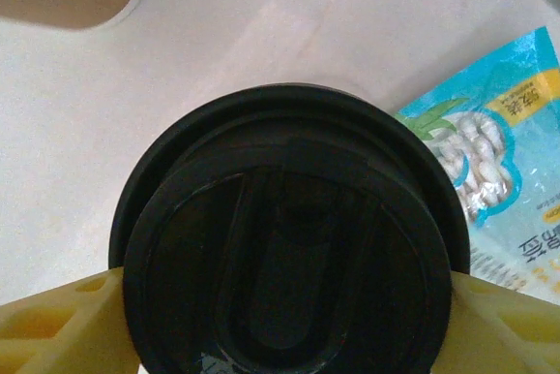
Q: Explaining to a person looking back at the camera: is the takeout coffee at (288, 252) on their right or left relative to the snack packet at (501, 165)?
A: right
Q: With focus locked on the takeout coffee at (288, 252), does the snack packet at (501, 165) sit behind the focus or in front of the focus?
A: behind the focus
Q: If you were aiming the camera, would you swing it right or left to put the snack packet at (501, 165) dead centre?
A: right
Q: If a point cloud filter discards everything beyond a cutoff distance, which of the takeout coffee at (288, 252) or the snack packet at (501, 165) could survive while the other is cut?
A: the takeout coffee
